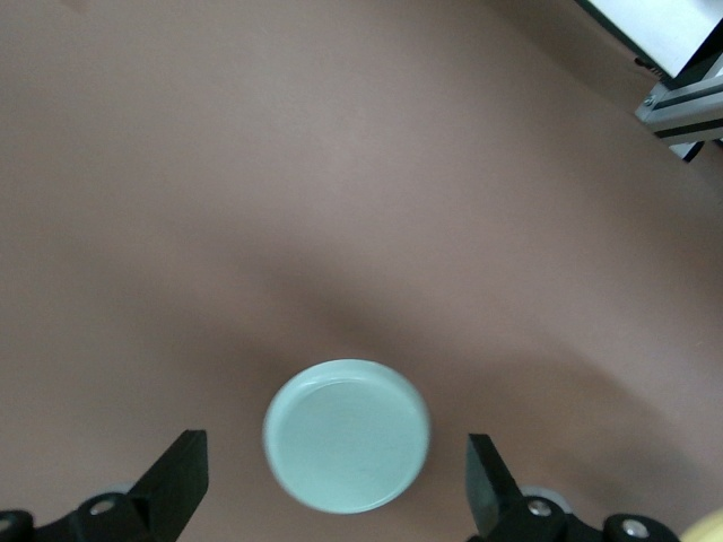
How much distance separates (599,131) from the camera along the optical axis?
1.439 ft

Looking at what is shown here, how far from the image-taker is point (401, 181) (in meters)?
0.44

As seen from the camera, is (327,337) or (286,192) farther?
(327,337)

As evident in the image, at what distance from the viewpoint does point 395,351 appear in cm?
47.2

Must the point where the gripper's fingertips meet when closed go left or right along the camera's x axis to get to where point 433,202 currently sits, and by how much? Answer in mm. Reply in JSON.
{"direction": "right", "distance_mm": 79}

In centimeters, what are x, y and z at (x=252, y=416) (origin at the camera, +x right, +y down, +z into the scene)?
(-12.3, 15.3, 47.6)

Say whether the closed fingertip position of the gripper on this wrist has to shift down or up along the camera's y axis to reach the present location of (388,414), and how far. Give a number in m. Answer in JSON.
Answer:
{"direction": "down", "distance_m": 0.088}

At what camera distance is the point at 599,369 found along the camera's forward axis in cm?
48.9

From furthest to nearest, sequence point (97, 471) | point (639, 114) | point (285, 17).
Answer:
point (97, 471) > point (639, 114) > point (285, 17)

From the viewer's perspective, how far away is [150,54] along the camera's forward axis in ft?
1.32

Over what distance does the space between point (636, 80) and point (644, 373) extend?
0.32m

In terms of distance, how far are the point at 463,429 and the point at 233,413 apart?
0.842 feet

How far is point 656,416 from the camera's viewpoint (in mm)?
505

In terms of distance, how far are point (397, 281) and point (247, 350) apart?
17.3cm

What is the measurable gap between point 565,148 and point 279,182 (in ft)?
0.95

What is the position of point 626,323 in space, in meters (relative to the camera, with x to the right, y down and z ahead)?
(0.289, 0.053, 0.480)

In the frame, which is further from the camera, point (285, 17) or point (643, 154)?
point (643, 154)

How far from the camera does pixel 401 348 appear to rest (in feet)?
1.55

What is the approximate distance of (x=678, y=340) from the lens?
1.600 ft

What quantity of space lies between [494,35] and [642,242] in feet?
0.87

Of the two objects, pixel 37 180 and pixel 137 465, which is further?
pixel 137 465

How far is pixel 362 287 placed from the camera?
45.6 cm

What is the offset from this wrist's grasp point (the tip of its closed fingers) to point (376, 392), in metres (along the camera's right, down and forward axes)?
(0.023, 0.063, 0.307)

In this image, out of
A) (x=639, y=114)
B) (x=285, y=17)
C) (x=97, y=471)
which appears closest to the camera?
(x=285, y=17)

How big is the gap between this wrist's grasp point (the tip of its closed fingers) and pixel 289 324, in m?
0.30

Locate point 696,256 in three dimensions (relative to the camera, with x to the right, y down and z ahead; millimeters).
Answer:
(359, -21, 470)

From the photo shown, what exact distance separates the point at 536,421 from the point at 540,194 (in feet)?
0.84
